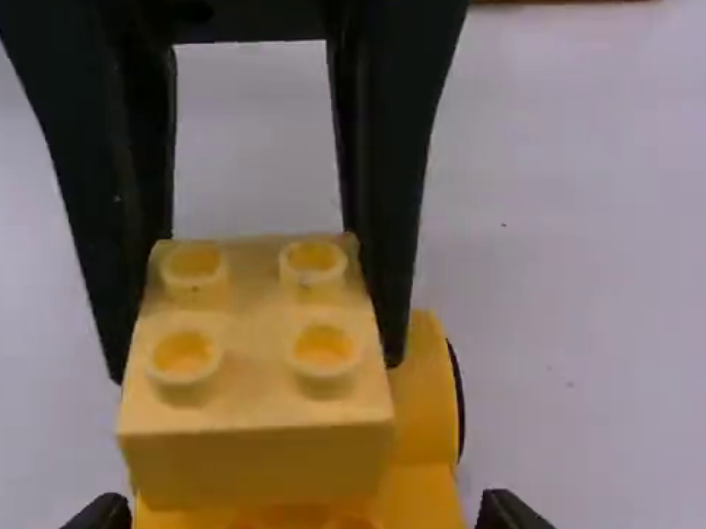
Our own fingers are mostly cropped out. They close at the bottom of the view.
The camera sees the block near (257,402) at a depth of 3 inches.
Per the wrist feed, pointing the jaws at the block near (257,402) needs a move up.
